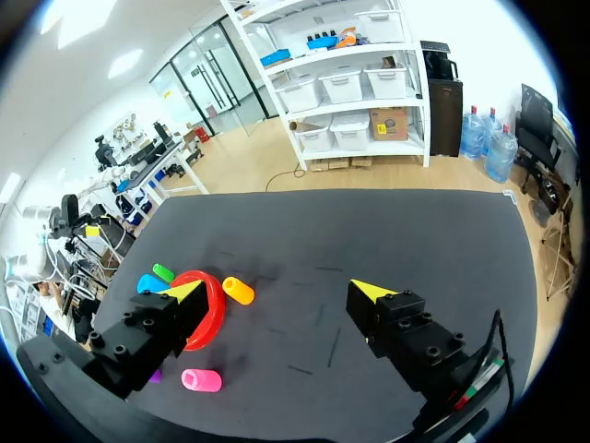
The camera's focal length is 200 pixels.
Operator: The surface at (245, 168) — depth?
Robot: Looks like 7.4 ft.
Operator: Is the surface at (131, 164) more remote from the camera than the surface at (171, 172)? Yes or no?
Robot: No.
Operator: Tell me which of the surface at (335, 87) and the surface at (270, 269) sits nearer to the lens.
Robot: The surface at (270, 269), it seems.
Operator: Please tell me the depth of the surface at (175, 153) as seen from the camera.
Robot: Close to 5.3 ft.
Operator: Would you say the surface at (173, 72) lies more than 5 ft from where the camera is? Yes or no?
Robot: Yes.
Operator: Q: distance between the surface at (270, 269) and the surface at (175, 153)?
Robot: approx 5.9 ft
